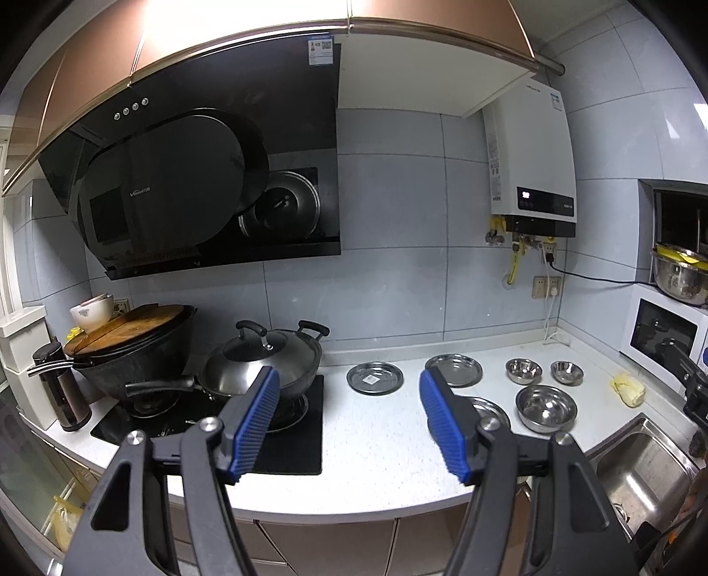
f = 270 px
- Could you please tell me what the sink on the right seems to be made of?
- Stainless steel
- Given the point at (367, 267) and the black hob at pixel (296, 452), return the one farther from the camera.
- The point at (367, 267).
- Can you tell if the point at (222, 176) is closer to the camera than the point at (448, 106)? Return a boolean.
- True
- Estimate the camera's range to the large bowl at pixel (546, 408).
- 506 mm.
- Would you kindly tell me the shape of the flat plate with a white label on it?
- Round
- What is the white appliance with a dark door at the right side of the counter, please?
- A microwave oven
- Which one is farther, camera-wise: the point at (525, 121) or the point at (183, 119)?
- The point at (525, 121).
